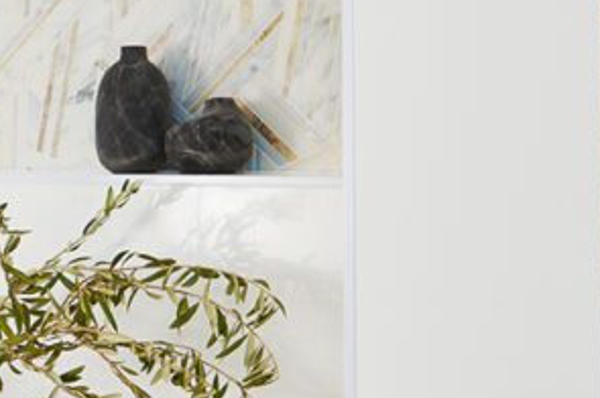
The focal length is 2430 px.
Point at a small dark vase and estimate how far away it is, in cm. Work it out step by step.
Location: (133, 112)
Endpoints: (131, 171), (135, 43)
Span in the image = sqrt((135 - 131)^2 + (171 - 43)^2) = 128 px
Real span ≈ 11.0 cm
Depth = focal length * real span / span in the image = 2430 * 11.0 / 128 = 208.8 cm
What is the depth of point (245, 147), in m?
2.06
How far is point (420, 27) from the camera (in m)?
1.70
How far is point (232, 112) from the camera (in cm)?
205.6
